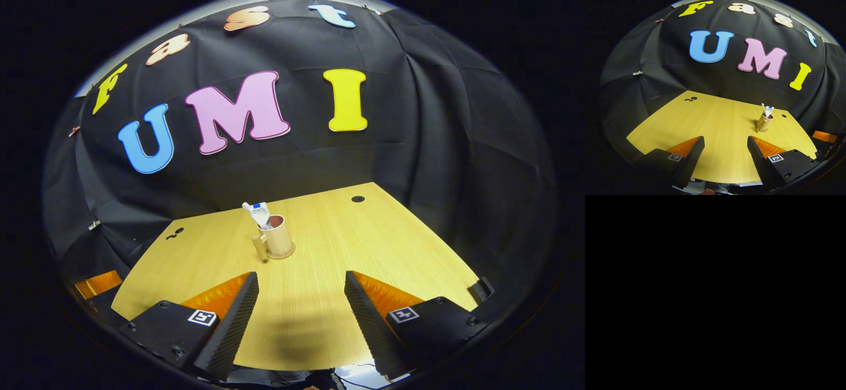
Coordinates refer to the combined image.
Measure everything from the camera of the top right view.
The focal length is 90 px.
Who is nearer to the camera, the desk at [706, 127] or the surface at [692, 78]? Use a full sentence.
Of the desk at [706, 127] and the surface at [692, 78], the one in front from the camera's view is the desk at [706, 127].
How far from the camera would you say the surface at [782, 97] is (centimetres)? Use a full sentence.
The depth at the surface at [782, 97] is 62.0 cm.
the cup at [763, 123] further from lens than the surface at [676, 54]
no
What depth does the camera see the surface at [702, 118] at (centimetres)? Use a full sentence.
Measured from the camera, the surface at [702, 118] is 50.5 cm away.
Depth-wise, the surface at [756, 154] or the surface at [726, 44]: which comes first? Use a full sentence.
Out of the surface at [756, 154] and the surface at [726, 44], closest to the camera is the surface at [756, 154].
